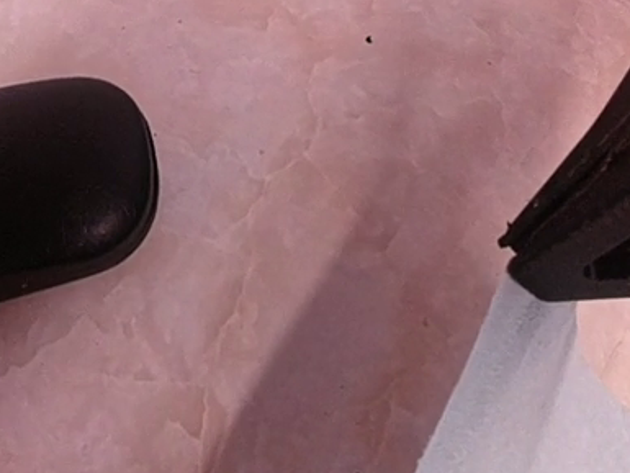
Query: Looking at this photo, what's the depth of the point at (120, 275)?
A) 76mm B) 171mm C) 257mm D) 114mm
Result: B)
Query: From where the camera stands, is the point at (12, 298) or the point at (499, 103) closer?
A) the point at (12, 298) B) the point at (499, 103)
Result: A)
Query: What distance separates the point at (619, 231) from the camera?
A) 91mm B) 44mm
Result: A)
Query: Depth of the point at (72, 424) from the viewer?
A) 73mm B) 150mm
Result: B)
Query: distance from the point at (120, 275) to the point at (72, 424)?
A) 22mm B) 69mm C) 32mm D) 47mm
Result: D)
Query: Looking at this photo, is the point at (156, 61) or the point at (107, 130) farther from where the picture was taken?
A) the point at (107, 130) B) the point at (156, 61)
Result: B)
